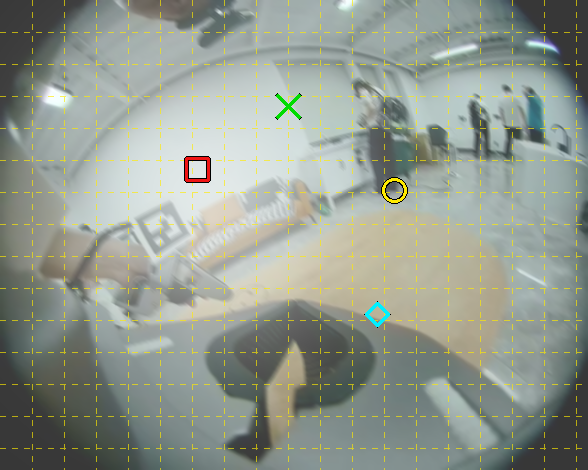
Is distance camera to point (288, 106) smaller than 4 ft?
no
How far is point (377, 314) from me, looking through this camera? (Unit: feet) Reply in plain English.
Depth: 0.7 ft.
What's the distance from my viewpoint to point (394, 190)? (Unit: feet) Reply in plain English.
Somewhere near 5.3 ft.
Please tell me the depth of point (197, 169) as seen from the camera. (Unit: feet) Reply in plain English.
It's about 5.0 ft away.
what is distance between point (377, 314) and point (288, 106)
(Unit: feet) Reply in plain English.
I'd say 8.1 ft.
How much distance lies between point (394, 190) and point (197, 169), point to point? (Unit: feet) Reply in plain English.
Roughly 8.7 ft.
